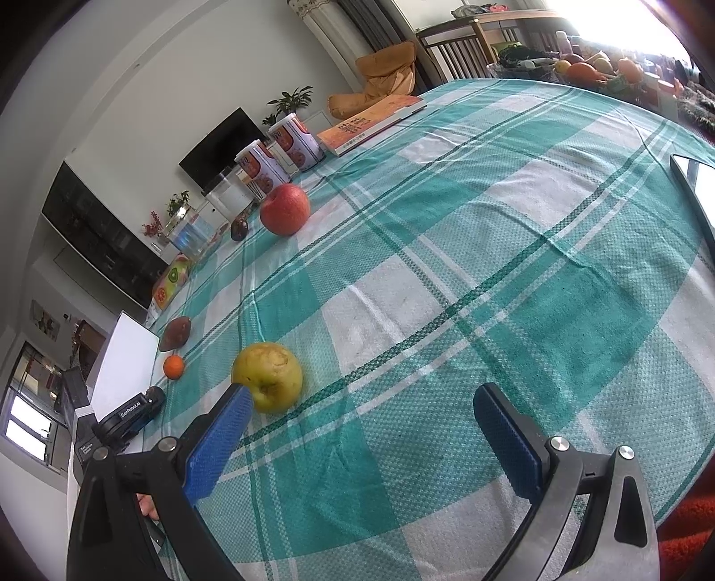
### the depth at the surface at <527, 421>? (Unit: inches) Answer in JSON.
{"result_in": 3.0}

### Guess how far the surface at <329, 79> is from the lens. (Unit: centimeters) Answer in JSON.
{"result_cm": 207.2}

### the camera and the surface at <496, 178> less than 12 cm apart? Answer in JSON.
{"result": false}

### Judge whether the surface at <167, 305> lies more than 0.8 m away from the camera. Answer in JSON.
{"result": false}

